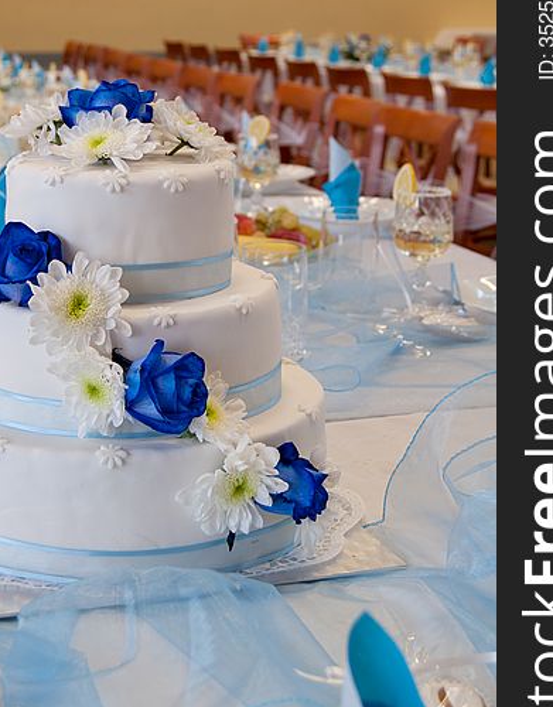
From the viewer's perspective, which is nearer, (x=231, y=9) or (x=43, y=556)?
(x=43, y=556)

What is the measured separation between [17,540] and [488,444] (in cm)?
43

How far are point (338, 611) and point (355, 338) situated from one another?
0.79 meters

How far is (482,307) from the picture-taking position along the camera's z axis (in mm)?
1932

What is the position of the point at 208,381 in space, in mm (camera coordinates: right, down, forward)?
(-59, 24, 1062)

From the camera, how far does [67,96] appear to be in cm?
115

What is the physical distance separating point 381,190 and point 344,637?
10.8 feet

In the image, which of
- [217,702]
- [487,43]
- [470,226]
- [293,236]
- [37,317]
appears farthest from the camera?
[487,43]

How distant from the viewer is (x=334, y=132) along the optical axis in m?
4.39

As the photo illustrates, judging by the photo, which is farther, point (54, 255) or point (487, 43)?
point (487, 43)

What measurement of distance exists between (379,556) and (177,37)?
12.6 meters

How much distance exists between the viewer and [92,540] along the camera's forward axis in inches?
41.1

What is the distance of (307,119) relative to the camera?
16.9ft

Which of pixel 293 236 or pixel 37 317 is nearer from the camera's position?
pixel 37 317

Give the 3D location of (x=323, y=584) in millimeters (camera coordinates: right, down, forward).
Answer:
(40, 200, 1068)

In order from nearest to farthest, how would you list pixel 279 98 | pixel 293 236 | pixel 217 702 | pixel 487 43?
pixel 217 702 < pixel 293 236 < pixel 279 98 < pixel 487 43

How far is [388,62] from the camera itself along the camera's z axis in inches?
347

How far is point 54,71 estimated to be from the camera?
17.7 ft

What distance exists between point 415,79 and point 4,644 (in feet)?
17.9

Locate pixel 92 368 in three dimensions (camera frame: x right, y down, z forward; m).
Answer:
(-0.15, 0.01, 1.00)

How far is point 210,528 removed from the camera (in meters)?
1.03

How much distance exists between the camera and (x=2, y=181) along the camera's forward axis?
2.08m

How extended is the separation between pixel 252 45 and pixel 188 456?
10682 millimetres
